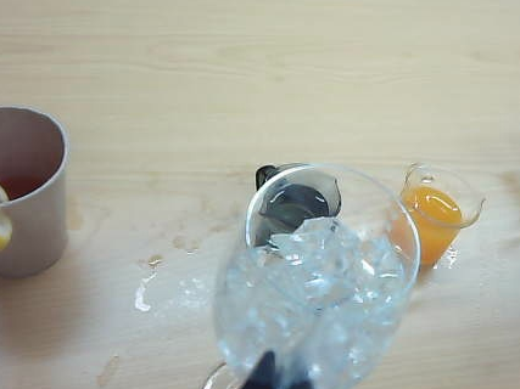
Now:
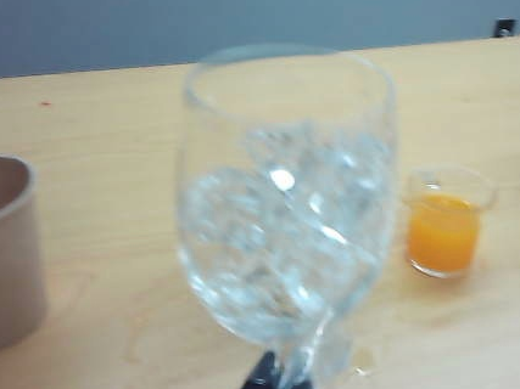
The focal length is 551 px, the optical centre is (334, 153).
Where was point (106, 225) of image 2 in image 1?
[120, 154]
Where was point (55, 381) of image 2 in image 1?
[75, 316]
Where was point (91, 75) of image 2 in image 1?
out of view
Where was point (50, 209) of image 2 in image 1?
[66, 125]
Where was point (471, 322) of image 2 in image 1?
[430, 312]
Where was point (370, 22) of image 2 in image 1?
out of view
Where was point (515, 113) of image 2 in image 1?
out of view
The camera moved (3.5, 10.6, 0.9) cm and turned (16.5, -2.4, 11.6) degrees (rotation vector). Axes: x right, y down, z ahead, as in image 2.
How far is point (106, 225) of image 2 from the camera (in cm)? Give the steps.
In image 1: (120, 154)
Lens distortion: small
With the camera's turn undone = (120, 154) rotated by (-16.5, 2.4, -11.6) degrees = (157, 358)
Parallax in y = 358 - 225 = 133 px
Pixels from centre = 358 - 153 = 205 px
Depth = (focal length · move down - pixels from centre · move ahead) / parallax = (551 · 10.6 - 205 · 0.9) / 133 = (5840.6 - 184.5) / 133 = 5656.1 / 133 = 42.5 cm
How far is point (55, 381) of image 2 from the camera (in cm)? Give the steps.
In image 1: (75, 316)
Lens distortion: small
With the camera's turn undone = (75, 316) rotated by (-16.5, 2.4, -11.6) degrees = (125, 561)
Parallax in y = 561 - 381 = 180 px
Pixels from centre = 561 - 153 = 408 px
Depth = (focal length · move down - pixels from centre · move ahead) / parallax = (551 · 10.6 - 408 · 0.9) / 180 = (5840.6 - 367.2) / 180 = 5473.4 / 180 = 30.4 cm
